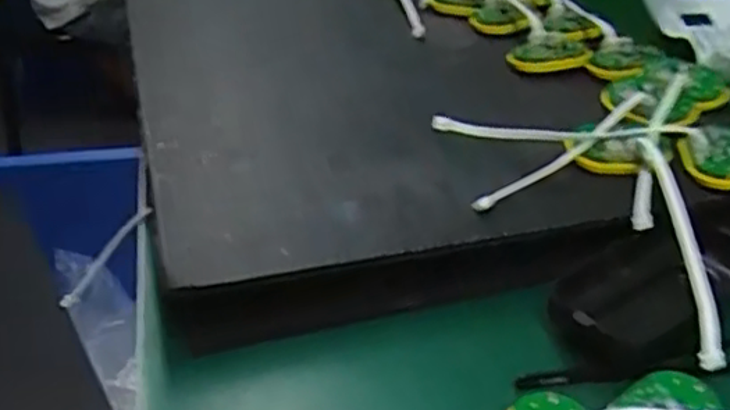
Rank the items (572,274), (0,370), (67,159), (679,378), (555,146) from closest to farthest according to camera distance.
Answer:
(679,378) → (572,274) → (555,146) → (0,370) → (67,159)

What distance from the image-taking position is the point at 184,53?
39.16 inches

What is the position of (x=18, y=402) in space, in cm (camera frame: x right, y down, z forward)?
(-26.5, 15.1, 59.6)

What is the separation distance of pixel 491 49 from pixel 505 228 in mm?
192

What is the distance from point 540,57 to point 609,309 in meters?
0.198

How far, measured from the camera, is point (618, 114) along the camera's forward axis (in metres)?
0.435

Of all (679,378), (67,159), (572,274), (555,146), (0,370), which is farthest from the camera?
(67,159)

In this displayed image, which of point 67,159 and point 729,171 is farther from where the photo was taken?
point 67,159

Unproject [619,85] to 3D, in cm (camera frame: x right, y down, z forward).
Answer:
(15.1, -7.1, 46.9)

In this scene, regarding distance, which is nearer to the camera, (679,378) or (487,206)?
(679,378)

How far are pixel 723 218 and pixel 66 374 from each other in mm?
466

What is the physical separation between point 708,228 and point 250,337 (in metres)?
0.227

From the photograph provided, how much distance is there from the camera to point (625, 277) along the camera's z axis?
38.7 centimetres

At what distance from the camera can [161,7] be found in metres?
0.943

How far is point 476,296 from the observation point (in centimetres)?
38.1

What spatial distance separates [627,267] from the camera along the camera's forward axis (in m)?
0.388

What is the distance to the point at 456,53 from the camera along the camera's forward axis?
542 mm

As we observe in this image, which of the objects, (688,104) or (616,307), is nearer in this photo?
(616,307)

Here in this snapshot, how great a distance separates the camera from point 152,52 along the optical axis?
3.395 feet

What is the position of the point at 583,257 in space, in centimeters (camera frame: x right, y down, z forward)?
(10.5, 2.6, 37.8)

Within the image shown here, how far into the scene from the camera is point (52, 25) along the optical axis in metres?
1.446

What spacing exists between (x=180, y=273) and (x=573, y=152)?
0.211 meters

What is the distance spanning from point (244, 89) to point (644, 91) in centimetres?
63.7
